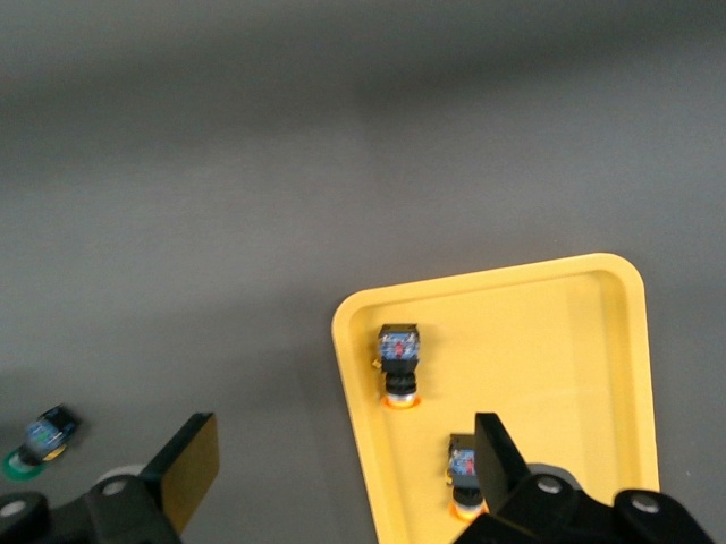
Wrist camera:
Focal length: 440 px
### Of the spot at pixel (10, 326) and the spot at pixel (174, 130), which lies nearer to the camera?
spot at pixel (174, 130)

### Checking: how far is the spot at pixel (437, 141) from my camera right now in cm? Just the number.
38.3

### distance camera the spot at pixel (281, 40)
Give it in cm. Just the number.
38.0

### Is the spot at pixel (449, 177) more distant from the camera than 57 cm?
no

### How far does the camera sit from the spot at pixel (422, 198) in cm? Just the number.
39.4

### How far does the camera sit from the spot at pixel (444, 304) in cm? Just the number.
40.8

